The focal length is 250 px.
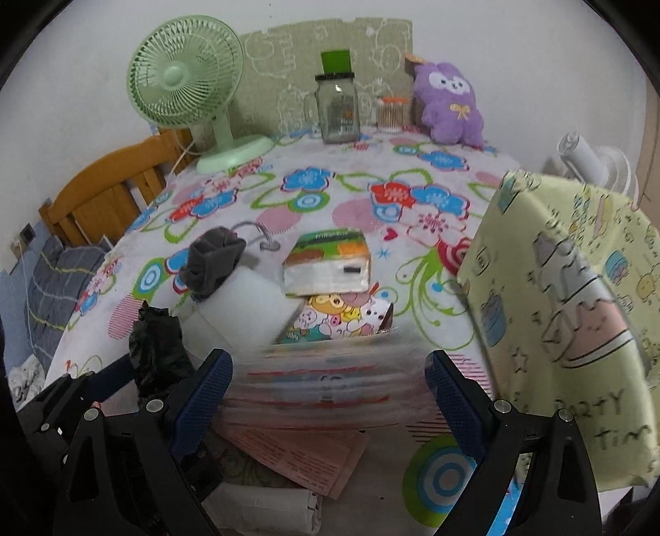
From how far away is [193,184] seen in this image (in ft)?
1.297

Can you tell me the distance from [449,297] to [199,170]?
19.53 inches

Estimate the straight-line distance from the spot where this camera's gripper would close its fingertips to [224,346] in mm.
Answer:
62

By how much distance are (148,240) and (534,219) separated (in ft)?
1.306

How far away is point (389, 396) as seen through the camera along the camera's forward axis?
0.101 meters

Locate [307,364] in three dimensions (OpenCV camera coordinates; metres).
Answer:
(-0.009, 0.037, 0.111)

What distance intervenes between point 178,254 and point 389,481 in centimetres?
28.6

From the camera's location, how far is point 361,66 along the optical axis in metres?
0.401

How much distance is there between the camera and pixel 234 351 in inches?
5.32

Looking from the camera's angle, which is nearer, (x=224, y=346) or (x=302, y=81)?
(x=224, y=346)

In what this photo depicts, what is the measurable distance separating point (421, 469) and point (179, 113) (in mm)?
513

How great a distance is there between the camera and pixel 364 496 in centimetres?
9.6

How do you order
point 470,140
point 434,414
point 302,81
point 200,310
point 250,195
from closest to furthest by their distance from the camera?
point 434,414, point 200,310, point 250,195, point 470,140, point 302,81

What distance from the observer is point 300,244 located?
178mm

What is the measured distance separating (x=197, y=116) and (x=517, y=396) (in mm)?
509

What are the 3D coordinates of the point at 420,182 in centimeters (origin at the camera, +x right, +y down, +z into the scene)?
(11.8, -12.9, 29.1)

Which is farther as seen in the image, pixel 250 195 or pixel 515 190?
pixel 250 195

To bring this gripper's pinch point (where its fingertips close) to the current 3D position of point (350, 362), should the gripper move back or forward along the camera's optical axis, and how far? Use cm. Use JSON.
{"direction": "back", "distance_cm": 2.1}

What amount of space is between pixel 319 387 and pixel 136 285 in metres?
0.250

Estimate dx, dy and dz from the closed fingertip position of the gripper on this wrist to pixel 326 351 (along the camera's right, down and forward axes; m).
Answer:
(-0.002, -0.004, -0.010)

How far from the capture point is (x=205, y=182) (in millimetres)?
390

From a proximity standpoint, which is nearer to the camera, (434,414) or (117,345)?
(434,414)

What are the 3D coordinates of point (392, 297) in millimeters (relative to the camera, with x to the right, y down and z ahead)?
(47, 10, 180)

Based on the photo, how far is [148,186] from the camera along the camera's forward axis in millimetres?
573

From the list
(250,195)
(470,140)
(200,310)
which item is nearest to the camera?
(200,310)

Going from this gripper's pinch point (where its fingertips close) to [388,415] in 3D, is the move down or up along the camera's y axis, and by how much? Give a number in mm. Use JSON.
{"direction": "down", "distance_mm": 22}

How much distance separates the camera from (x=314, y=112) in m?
0.490
